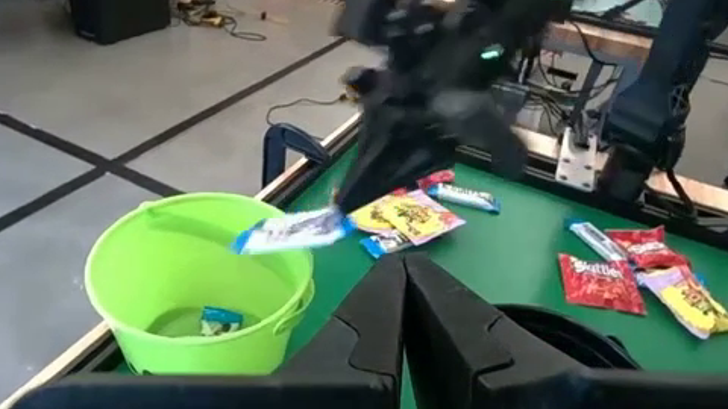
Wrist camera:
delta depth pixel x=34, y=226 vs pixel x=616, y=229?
1.10 metres.
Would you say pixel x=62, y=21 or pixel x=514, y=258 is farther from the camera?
Pixel x=62, y=21.
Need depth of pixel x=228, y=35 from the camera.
3.53 metres.
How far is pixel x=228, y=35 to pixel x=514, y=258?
3.45 metres.
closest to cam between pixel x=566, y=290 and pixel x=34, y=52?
Pixel x=566, y=290.
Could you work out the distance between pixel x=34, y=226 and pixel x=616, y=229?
1.84 metres.
